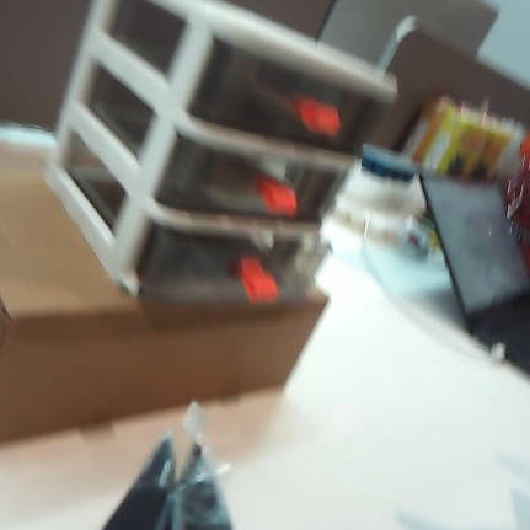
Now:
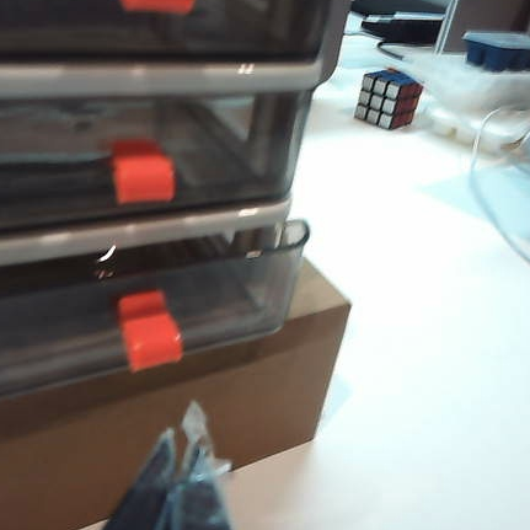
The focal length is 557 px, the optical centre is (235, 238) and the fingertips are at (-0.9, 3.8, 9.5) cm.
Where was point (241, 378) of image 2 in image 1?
[268, 332]
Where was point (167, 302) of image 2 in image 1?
[262, 269]
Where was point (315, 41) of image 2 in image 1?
[355, 147]
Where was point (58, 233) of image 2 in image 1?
[226, 219]
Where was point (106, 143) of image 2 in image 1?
[260, 177]
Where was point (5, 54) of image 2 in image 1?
[245, 127]
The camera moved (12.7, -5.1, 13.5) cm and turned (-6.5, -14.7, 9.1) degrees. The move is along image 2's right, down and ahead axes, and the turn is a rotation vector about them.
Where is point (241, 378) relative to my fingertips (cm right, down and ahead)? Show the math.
In image 1: (268, 332)
Lens distortion: small
Corrected for the turn = (268, 332) rotated by (6.5, 14.7, -9.1) degrees = (425, 253)
Shift in x = 425 - 241 = 184 px
Pixels from centre = 425 - 235 = 190 px
Depth = (focal length · move right - pixels from centre · move ahead) / shift = (557 · 12.7 - 190 · 13.5) / 184 = (7073.9 - 2565) / 184 = 4508.9 / 184 = 24.5 cm
Right of the camera = (x - centre x) · depth / focal length = (241 - 235) · 24.5 / 557 = 0.3 cm
Down from the camera = (y - centre y) · depth / focal length = (378 - 238) · 24.5 / 557 = 6.2 cm
Offset = (right, down, depth) - fingertips = (0.3, 6.2, 24.5) - (-0.9, 3.8, 9.5) = (1.2, 2.4, 15.0) cm
Between the fingers? no
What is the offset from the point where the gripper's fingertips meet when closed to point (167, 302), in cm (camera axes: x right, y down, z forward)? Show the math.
In image 1: (262, 269)
Lens distortion: small
Corrected for the turn = (262, 269) rotated by (6.5, 14.7, -9.1) degrees = (410, 189)
Shift in x = 410 - 167 = 243 px
Pixels from centre = 410 - 235 = 175 px
Depth = (focal length · move right - pixels from centre · move ahead) / shift = (557 · 12.7 - 175 · 13.5) / 243 = (7073.9 - 2362.5) / 243 = 4711.4 / 243 = 19.4 cm
Right of the camera = (x - centre x) · depth / focal length = (167 - 235) · 19.4 / 557 = -2.4 cm
Down from the camera = (y - centre y) · depth / focal length = (302 - 238) · 19.4 / 557 = 2.2 cm
Offset = (right, down, depth) - fingertips = (-2.4, 2.2, 19.4) - (-0.9, 3.8, 9.5) = (-1.5, -1.6, 9.9) cm
Between the fingers? no
